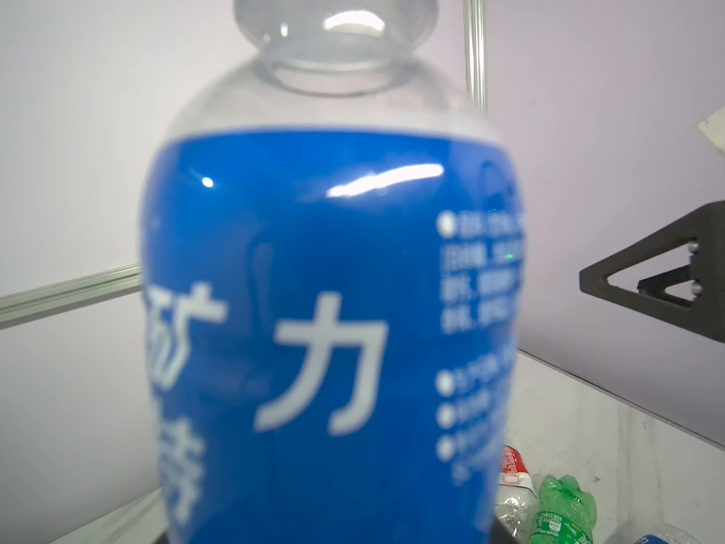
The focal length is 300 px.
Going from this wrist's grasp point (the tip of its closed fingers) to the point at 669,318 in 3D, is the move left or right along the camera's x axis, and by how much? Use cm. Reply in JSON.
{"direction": "right", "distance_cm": 18.3}

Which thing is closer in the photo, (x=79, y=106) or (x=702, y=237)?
(x=702, y=237)

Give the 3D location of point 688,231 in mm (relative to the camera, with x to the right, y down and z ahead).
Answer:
(177, -21, 182)

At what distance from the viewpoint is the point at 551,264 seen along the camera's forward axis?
2.479 ft

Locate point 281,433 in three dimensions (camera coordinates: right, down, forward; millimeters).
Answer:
(-32, 58, 116)

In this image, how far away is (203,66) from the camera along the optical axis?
1.591 ft

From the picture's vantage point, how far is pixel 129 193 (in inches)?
18.48

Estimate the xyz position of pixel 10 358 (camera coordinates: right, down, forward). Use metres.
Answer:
(-0.556, 0.128, 0.439)

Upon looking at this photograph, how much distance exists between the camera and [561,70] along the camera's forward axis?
62.4cm

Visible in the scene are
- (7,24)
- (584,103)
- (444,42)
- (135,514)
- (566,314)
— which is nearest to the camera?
(7,24)

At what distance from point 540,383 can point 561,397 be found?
0.047 metres

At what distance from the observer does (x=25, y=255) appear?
1.390 feet

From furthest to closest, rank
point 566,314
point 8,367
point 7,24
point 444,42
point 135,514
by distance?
point 566,314, point 444,42, point 135,514, point 8,367, point 7,24

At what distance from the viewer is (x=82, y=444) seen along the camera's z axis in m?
0.511

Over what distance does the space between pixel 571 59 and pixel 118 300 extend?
36.26 inches

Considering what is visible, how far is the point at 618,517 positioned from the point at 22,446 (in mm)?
921

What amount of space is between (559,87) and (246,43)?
1.978ft

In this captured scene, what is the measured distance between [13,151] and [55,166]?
0.155ft

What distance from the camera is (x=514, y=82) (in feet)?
2.307

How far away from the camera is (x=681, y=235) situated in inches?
7.26

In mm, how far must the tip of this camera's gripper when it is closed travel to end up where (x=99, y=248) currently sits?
568

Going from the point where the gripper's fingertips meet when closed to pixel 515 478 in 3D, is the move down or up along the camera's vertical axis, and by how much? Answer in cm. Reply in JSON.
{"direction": "down", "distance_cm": 23.5}

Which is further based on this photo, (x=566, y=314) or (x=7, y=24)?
(x=566, y=314)

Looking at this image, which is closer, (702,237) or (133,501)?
(702,237)

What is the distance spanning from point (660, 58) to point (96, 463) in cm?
114.6

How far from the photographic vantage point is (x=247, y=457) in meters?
0.129

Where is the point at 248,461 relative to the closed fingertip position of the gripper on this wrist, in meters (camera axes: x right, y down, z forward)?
(-0.042, 0.027, 0.033)
